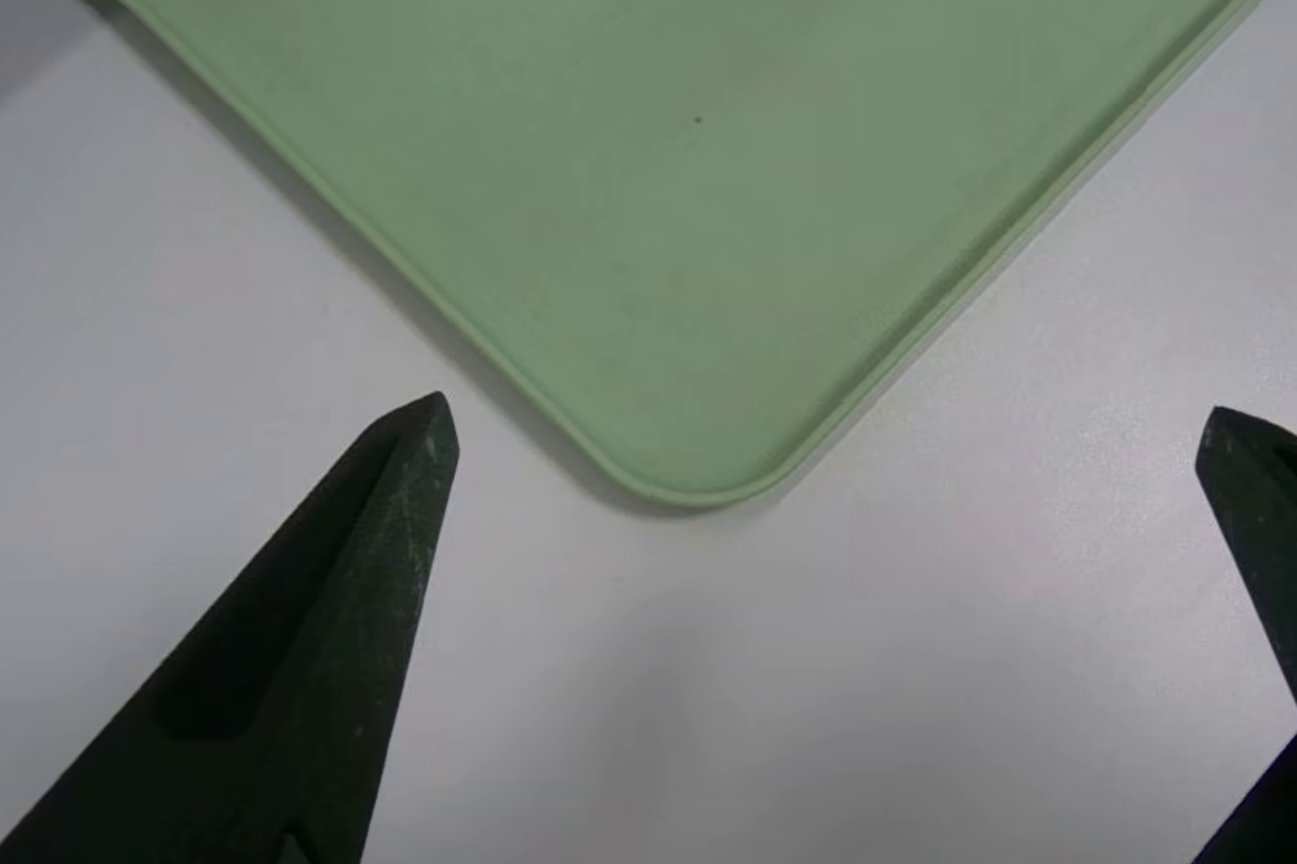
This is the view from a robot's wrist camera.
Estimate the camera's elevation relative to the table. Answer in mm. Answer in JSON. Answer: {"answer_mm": 259}
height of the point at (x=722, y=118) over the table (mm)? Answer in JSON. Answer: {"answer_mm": 0}
